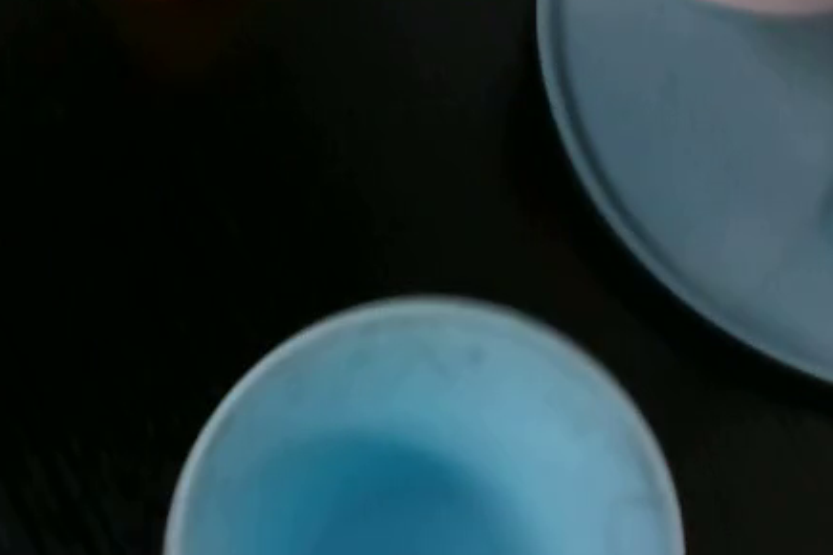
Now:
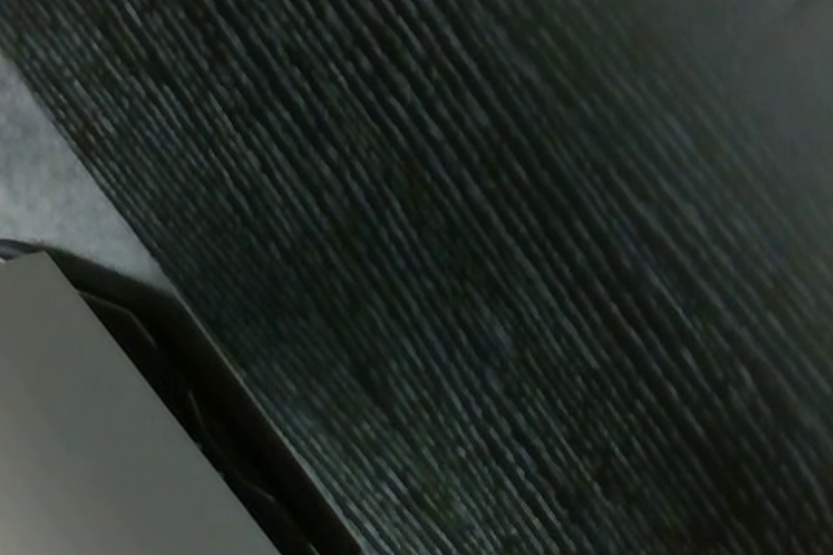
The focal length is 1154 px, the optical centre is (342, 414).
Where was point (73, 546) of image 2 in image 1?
out of view
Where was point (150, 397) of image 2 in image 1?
out of view
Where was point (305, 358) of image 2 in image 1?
out of view
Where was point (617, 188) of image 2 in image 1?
out of view
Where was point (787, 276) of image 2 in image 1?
out of view
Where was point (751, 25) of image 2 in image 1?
out of view
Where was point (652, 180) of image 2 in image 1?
out of view
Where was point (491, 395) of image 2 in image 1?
out of view
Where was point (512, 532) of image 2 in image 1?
out of view
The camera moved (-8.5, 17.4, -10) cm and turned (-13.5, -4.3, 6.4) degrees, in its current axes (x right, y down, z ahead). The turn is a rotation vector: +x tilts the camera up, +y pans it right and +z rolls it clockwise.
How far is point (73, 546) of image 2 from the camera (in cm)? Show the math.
Match in image 1: out of view, so can't triangulate
Estimated depth: about 75.4 cm
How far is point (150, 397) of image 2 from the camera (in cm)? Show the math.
Match in image 1: out of view, so can't triangulate
Estimated depth: about 99.9 cm
